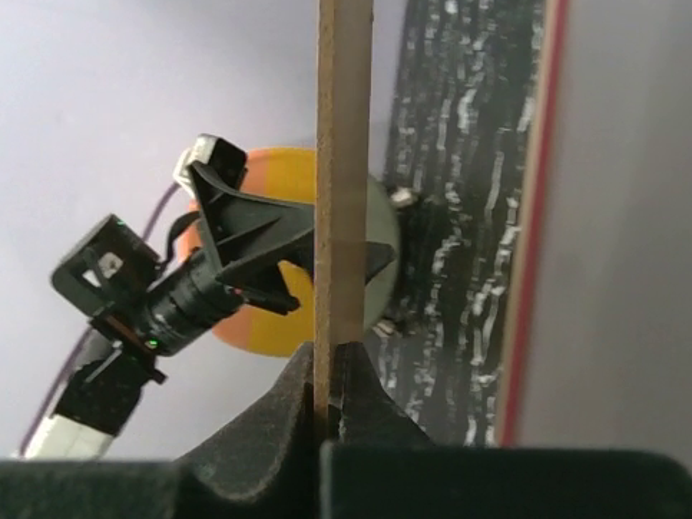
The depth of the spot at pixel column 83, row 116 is 79.8 centimeters.
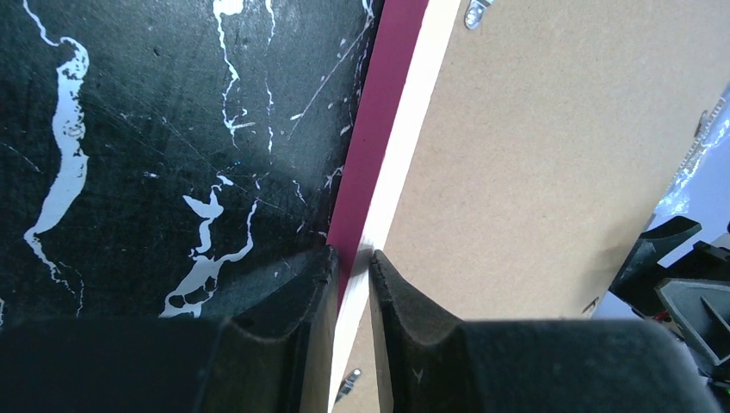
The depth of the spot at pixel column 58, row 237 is 9.6 centimeters.
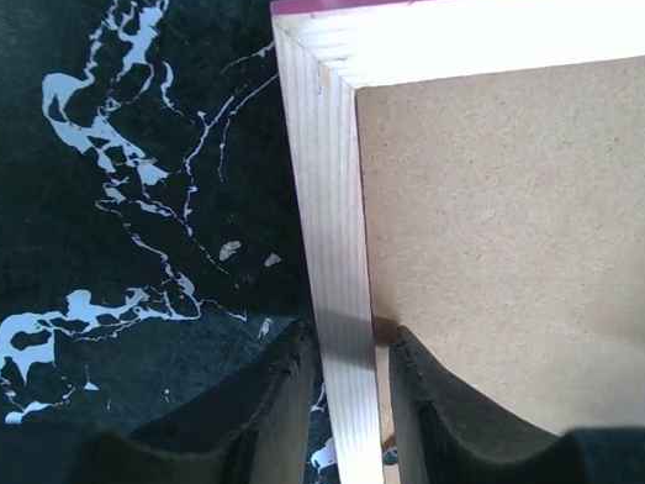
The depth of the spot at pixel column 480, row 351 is 16.7 centimeters.
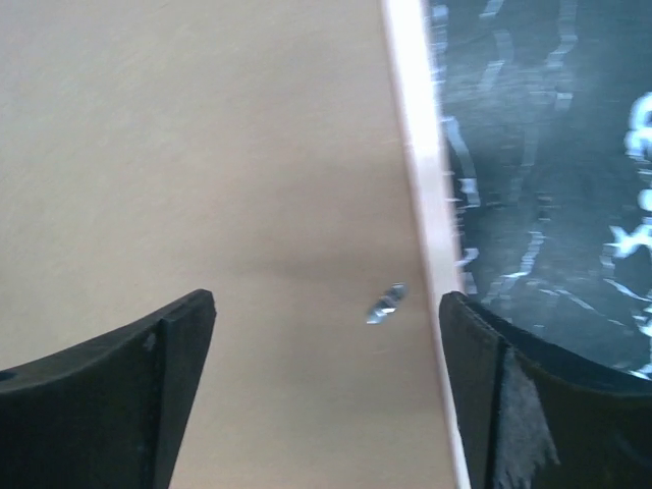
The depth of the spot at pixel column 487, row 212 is 20.2 centimeters.
